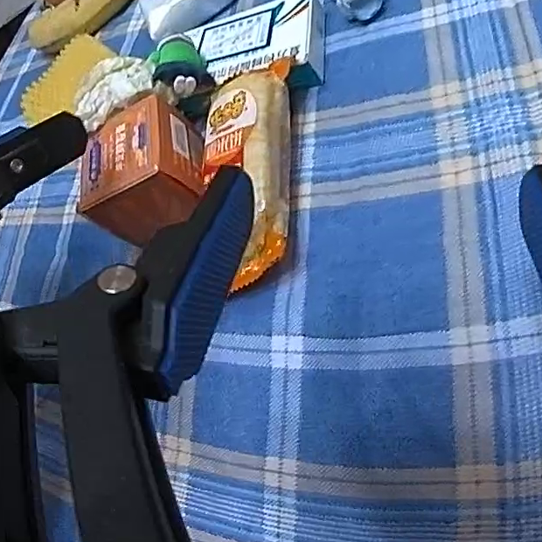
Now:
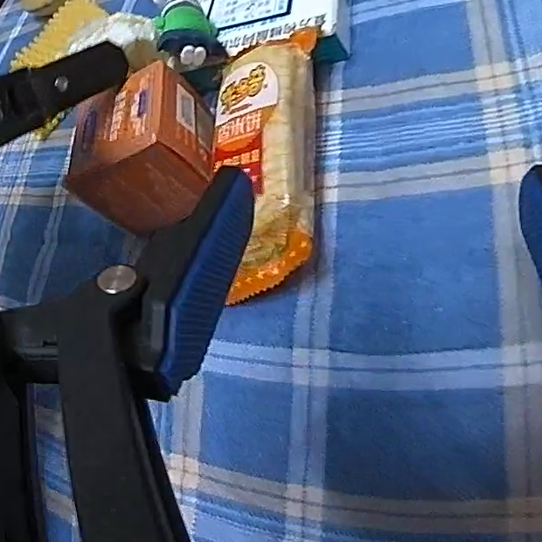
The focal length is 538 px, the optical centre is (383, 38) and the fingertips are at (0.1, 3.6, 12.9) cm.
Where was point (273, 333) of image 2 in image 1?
[254, 323]
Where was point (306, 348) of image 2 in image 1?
[282, 335]
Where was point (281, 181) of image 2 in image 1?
[259, 189]
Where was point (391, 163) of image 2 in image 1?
[355, 174]
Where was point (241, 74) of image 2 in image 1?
[226, 100]
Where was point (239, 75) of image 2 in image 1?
[224, 100]
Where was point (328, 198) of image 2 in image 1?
[302, 205]
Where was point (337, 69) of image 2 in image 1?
[311, 93]
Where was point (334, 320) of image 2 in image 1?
[306, 310]
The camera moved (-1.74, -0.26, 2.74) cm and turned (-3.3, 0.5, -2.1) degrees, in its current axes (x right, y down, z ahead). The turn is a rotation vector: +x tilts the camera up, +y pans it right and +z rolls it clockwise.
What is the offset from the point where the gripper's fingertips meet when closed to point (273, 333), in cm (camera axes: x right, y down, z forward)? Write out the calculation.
In image 1: (254, 323)
Lens distortion: significant, but it mostly cancels in the depth
Without the rotation = (254, 323) rotated by (3.3, -0.5, 2.1) degrees = (243, 280)
Shift in y = 280 - 333 = -53 px
Pixels from centre = 280 - 38 = 242 px
Depth = (focal length · move down - pixels from centre · move ahead) / shift = (538 · (-0.26) - 242 · 2.74) / (-53) = (-139.88 - 663.08) / (-53) = -802.96 / (-53) = 15.2 cm
Right of the camera ≈ -3.6 cm
Down from the camera ≈ 9.5 cm
Offset = (right, down, depth) - fingertips = (-3.6, 9.5, 15.2) - (0.1, 3.6, 12.9) = (-3.7, 5.9, 2.3) cm
Between the fingers? no
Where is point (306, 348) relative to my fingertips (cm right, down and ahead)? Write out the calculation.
In image 1: (282, 335)
Lens distortion: significant, but it mostly cancels in the depth
Without the rotation = (282, 335) rotated by (3.3, -0.5, 2.1) degrees = (270, 292)
Shift in y = 292 - 348 = -56 px
Pixels from centre = 292 - 38 = 254 px
Depth = (focal length · move down - pixels from centre · move ahead) / shift = (538 · (-0.26) - 254 · 2.74) / (-56) = (-139.88 - 695.96) / (-56) = -835.84 / (-56) = 14.9 cm
Right of the camera ≈ -2.4 cm
Down from the camera ≈ 9.8 cm
Offset = (right, down, depth) - fingertips = (-2.4, 9.8, 14.9) - (0.1, 3.6, 12.9) = (-2.5, 6.2, 2.0) cm
Between the fingers? no
